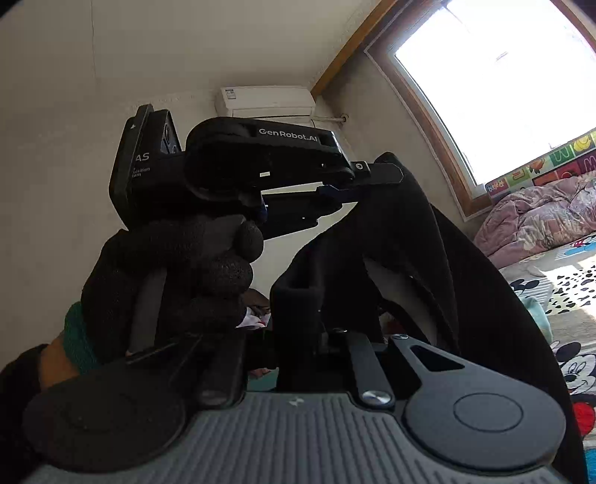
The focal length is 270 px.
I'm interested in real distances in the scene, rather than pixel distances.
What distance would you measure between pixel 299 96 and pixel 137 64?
55.16 inches

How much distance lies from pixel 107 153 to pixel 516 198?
2722 millimetres

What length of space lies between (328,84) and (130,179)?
2803 millimetres

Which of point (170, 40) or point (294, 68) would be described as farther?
point (294, 68)

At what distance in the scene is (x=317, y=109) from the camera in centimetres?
238.8

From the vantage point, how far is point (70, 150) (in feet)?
4.856

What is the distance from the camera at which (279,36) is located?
1.602 metres

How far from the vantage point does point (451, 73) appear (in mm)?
1403

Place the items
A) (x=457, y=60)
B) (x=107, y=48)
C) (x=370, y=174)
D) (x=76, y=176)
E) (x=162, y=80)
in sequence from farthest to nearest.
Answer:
(x=162, y=80) → (x=76, y=176) → (x=457, y=60) → (x=107, y=48) → (x=370, y=174)

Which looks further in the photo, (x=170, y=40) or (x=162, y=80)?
(x=162, y=80)

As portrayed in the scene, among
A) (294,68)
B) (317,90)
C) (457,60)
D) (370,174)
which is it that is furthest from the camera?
(317,90)

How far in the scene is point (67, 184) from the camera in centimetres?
144.0

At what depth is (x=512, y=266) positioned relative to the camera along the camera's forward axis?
3.350 ft

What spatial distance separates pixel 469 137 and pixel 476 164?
0.642 feet

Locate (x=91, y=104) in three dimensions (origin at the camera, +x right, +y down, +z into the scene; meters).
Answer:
(-1.592, -1.152, 1.510)

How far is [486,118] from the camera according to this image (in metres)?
1.343

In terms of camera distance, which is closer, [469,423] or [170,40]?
[469,423]

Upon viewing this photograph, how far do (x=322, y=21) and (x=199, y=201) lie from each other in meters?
2.174

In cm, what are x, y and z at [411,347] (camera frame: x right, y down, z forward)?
(3.7, 3.1, 7.9)

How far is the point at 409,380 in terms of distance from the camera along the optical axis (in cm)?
6.4

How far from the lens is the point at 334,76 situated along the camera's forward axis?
227.5 cm

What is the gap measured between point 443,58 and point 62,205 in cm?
286.0

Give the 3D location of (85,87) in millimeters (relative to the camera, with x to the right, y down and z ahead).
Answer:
(-1527, -1196, 1316)
